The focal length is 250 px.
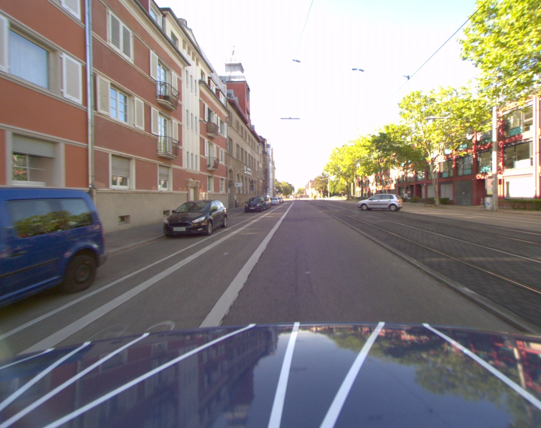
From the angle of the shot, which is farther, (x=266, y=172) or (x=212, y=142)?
(x=266, y=172)

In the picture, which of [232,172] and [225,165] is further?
[232,172]

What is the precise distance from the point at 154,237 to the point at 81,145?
4.33 meters

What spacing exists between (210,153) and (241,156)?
509 inches

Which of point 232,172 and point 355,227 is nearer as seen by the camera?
point 355,227

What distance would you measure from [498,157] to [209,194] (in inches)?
980

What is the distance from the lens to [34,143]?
8586 mm

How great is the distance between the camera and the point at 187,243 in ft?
32.3

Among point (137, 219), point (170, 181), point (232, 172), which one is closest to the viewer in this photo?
point (137, 219)

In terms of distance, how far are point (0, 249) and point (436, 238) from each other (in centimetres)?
1006

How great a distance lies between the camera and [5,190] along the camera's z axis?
308 inches

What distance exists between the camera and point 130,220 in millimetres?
12868

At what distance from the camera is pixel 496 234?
27.0 feet

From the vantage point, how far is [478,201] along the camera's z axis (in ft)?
86.1

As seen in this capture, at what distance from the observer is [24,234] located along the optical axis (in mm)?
4319

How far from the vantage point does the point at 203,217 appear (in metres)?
10.7

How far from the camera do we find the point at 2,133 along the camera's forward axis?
7.62 meters

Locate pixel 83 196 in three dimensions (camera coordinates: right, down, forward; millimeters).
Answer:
(-6967, -704, 10300)

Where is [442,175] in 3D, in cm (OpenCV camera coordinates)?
(2481, -549, 3331)

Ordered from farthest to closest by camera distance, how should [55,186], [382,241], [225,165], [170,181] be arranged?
[225,165], [170,181], [55,186], [382,241]

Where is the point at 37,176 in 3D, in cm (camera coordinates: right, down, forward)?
(-760, -126, 909)

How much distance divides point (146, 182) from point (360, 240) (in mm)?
11500

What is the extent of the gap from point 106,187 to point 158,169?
4.11 meters
